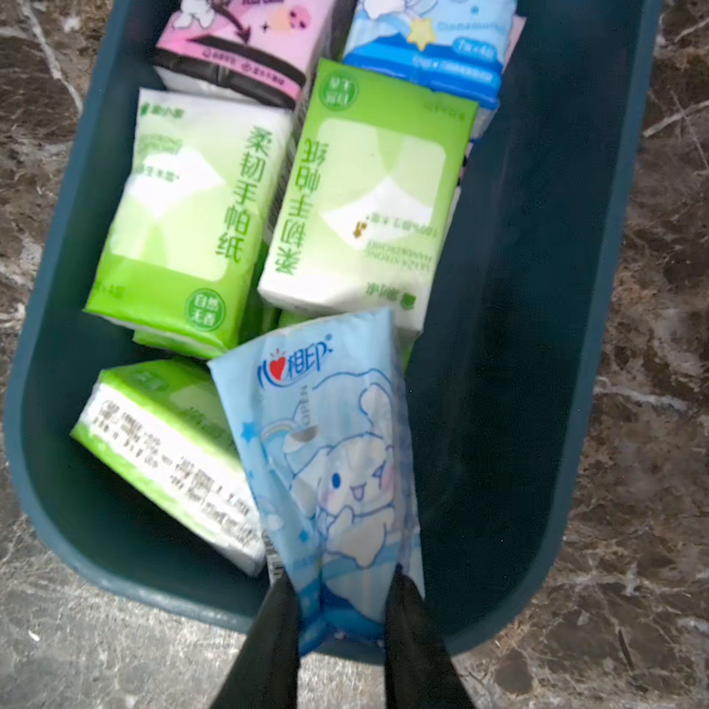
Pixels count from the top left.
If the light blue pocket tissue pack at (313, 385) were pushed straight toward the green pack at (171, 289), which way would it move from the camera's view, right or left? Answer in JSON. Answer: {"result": "left"}
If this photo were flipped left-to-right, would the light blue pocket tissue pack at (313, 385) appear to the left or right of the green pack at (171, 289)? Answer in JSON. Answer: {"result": "left"}
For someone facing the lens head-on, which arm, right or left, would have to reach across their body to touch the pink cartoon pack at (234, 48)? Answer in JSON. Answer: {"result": "left"}
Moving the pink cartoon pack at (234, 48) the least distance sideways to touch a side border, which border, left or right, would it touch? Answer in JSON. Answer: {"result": "left"}
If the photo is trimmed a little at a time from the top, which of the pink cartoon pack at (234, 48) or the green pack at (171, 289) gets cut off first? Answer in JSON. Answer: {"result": "the pink cartoon pack"}
